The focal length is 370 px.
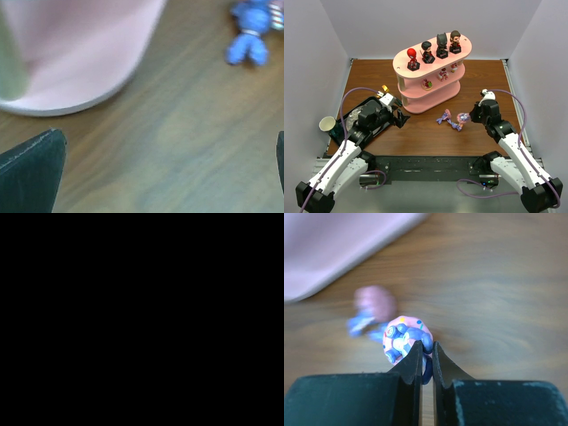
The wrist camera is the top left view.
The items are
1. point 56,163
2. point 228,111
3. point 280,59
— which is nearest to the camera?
point 56,163

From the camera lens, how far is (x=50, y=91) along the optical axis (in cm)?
31.7

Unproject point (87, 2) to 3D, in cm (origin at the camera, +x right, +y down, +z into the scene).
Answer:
(-5.1, -9.8, 35.1)

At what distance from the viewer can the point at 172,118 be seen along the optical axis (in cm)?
34.9

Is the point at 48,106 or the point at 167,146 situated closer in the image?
the point at 48,106

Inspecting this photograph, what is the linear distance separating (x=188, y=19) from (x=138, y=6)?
6.3 cm

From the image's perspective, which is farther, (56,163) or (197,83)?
(197,83)

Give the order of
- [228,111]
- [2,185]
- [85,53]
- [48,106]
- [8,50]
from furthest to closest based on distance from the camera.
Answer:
[228,111] → [85,53] → [48,106] → [8,50] → [2,185]

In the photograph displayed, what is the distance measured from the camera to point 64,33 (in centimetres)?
33.7

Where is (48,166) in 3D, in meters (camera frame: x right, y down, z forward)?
(-0.032, 0.020, 0.135)

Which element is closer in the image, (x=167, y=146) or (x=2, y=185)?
(x=2, y=185)

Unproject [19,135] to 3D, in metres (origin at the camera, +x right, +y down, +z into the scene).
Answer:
(-0.101, 0.023, 0.330)

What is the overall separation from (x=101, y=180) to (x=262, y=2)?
0.23 meters

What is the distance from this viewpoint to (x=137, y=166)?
0.33 metres

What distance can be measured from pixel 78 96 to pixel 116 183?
3.13 inches

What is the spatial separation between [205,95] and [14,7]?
0.631ft

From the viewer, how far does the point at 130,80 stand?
358mm

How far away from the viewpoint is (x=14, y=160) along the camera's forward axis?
112 mm

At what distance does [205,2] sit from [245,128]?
0.15 metres

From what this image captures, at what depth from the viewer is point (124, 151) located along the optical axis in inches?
13.15

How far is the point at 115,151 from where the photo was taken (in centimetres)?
33.3

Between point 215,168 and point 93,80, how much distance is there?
0.13 m

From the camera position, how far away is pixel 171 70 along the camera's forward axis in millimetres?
367
